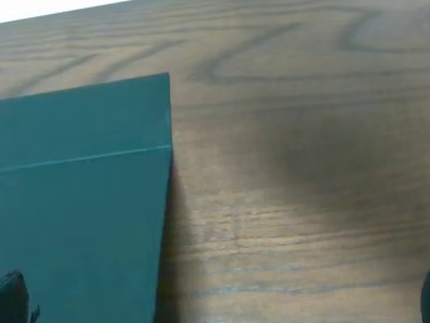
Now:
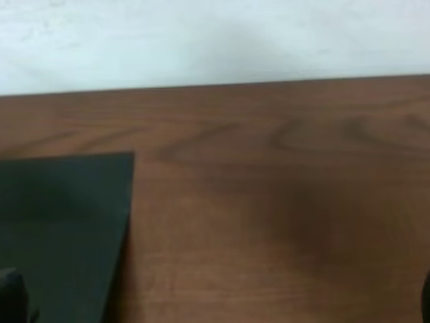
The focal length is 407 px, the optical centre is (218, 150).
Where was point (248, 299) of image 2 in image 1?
[333, 244]
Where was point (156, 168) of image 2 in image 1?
[198, 90]
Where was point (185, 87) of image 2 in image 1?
out of view
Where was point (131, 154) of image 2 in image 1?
[166, 75]
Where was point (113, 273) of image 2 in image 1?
[163, 226]
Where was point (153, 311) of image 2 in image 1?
[215, 265]
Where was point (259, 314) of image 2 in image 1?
[349, 262]
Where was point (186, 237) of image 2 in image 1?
[246, 172]
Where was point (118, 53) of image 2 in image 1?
out of view
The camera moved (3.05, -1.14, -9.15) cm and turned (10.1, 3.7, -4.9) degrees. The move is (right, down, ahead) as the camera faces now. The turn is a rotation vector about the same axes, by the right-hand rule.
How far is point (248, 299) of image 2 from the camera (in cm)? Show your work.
Match in image 1: (333, 244)
Lens distortion: small
Without the rotation = (333, 244) rotated by (-10.1, -3.7, 4.9) degrees = (299, 330)
Shift in x = 299 − 248 = 51 px
Pixels from centre = 299 − 218 = 81 px
Depth = (focal length × move right − pixels from centre × move ahead) ÷ shift = (407 × 3.05 − 81 × (-9.15)) ÷ 51 = (1241.35 − (-741.15)) ÷ 51 = 1982.5 ÷ 51 = 38.9 cm
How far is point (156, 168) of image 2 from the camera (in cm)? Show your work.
Match in image 1: (198, 90)
Lens distortion: small
Without the rotation = (198, 90) rotated by (-10.1, -3.7, 4.9) degrees = (174, 159)
Shift in x = 174 − 156 = 18 px
Pixels from centre = 174 − 218 = -44 px
Depth = (focal length × move right − pixels from centre × move ahead) ÷ shift = (407 × 3.05 − (-44) × (-9.15)) ÷ 18 = (1241.35 − 402.6) ÷ 18 = 838.75 ÷ 18 = 46.6 cm
